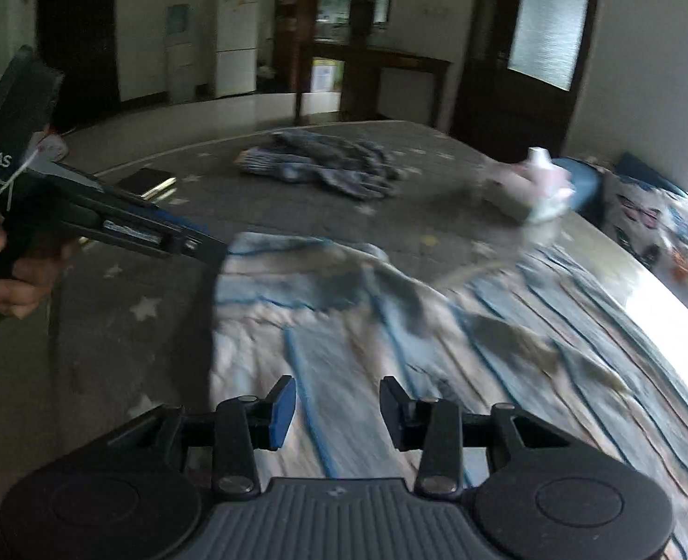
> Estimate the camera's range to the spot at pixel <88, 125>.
Estimated at 278.6 cm.
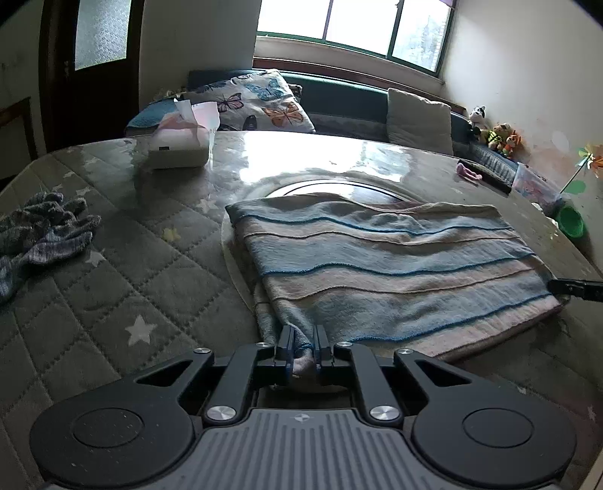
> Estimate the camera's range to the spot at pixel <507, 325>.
Estimated at 21.0 cm.
